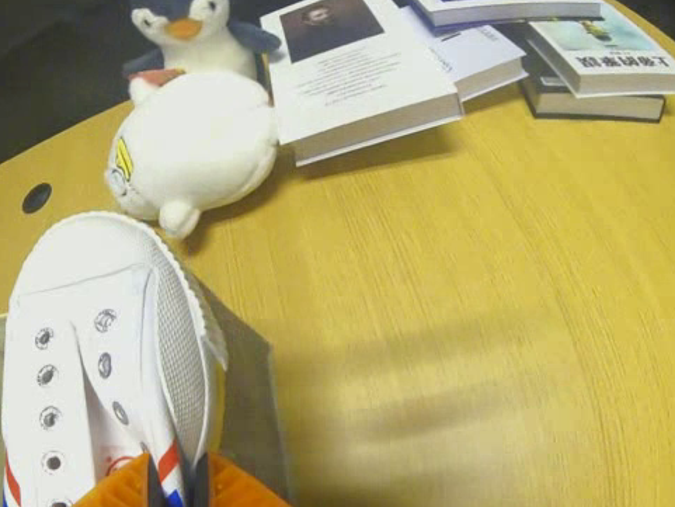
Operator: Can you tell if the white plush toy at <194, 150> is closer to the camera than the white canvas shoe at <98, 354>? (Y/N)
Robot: N
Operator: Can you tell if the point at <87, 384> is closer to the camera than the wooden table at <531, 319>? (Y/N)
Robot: Y
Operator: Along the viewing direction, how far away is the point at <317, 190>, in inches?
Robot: Maybe 17.1 in.
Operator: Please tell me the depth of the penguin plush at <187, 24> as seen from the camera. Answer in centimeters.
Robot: I'd estimate 38.0 cm.
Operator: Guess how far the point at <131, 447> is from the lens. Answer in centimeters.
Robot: 12.4 cm from the camera.
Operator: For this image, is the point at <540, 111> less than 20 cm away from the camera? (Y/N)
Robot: N
